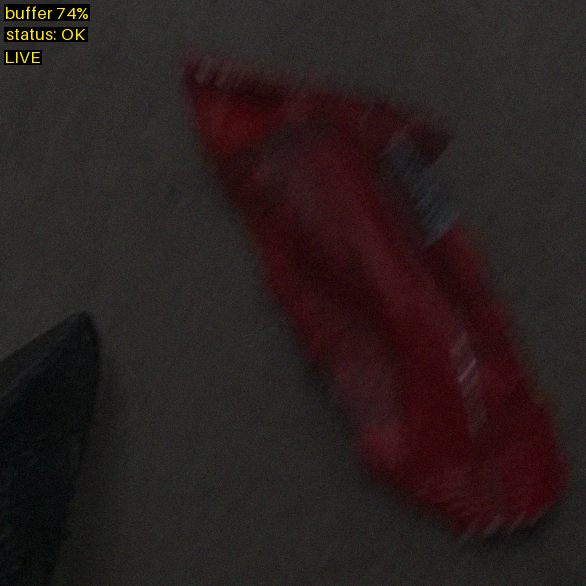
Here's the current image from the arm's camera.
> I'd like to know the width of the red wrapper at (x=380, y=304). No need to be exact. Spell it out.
three centimetres
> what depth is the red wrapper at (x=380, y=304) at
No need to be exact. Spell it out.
thirteen centimetres
